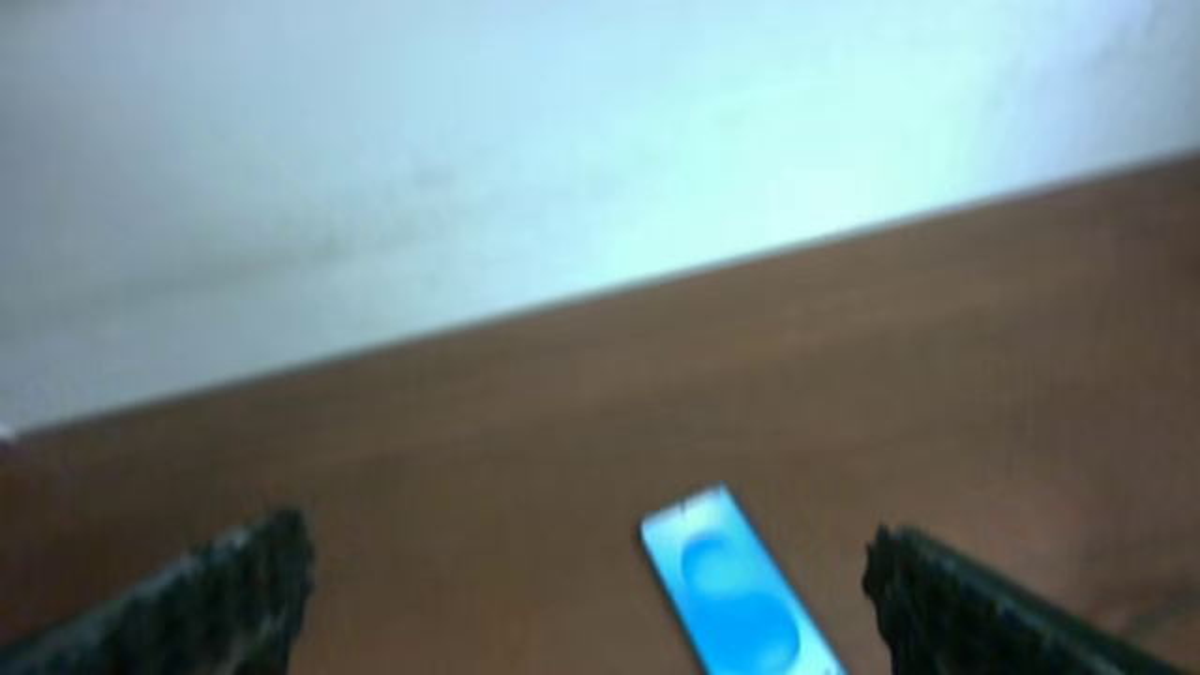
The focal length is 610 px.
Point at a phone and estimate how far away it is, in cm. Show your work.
Position in the image: (747, 621)
Edge pixels: (687, 630), (780, 574)
Size in pixels = √((780 − 687)² + (630 − 574)²) = 109 px
Physical size ≈ 7.4 cm
Depth = focal length × physical size ÷ size in pixels = 610 × 7.4 ÷ 109 = 41.4 cm
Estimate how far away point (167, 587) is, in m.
0.071
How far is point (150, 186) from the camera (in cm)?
50.0
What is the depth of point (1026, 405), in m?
0.479
